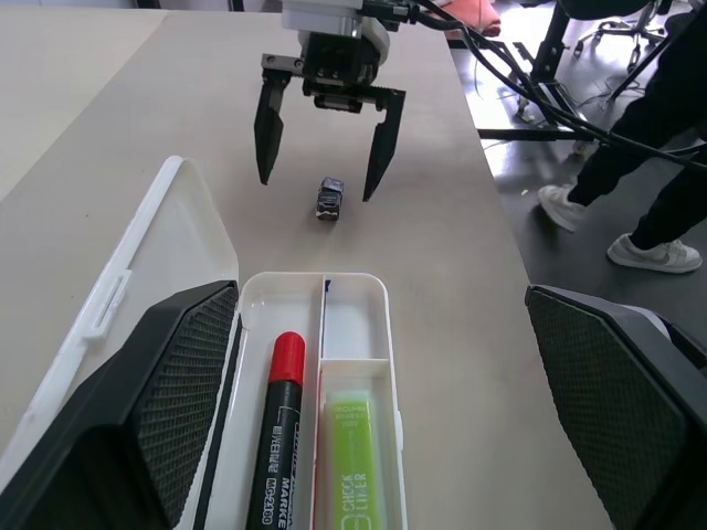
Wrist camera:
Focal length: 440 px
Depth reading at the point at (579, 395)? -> 7.8 centimetres
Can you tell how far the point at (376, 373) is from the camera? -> 20.8 centimetres
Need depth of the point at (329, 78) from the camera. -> 25.2 centimetres
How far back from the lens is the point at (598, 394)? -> 7.2 centimetres
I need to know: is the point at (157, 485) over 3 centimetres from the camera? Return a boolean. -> true
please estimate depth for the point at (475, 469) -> 18.7 centimetres
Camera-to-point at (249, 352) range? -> 22.0 centimetres
